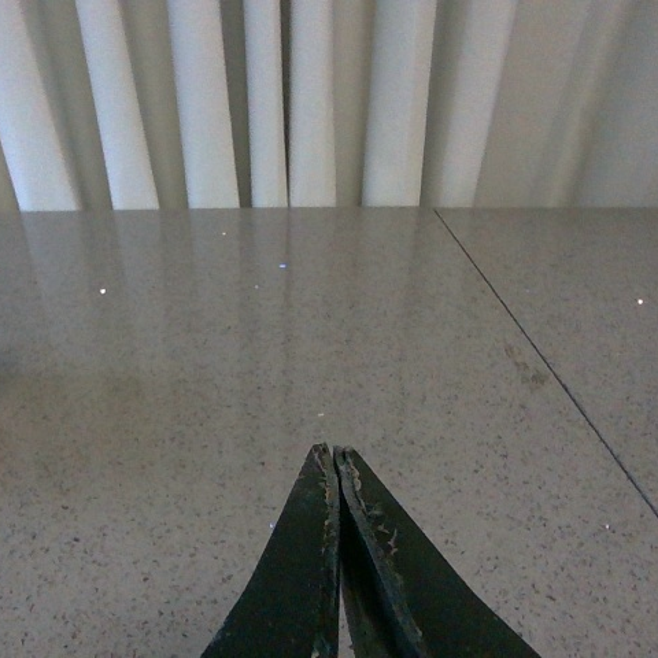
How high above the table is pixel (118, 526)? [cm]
0.0cm
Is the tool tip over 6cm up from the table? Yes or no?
yes
